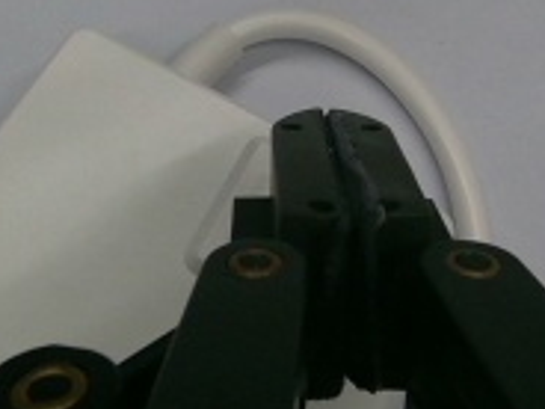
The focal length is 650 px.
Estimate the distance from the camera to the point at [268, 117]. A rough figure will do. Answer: 151 mm
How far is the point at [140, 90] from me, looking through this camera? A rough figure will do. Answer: 124 mm
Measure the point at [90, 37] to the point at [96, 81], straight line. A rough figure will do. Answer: 10 mm
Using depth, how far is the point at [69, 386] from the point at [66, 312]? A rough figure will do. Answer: 52 mm
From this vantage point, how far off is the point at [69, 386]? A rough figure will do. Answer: 62 mm
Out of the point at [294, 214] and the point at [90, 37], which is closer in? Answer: the point at [294, 214]
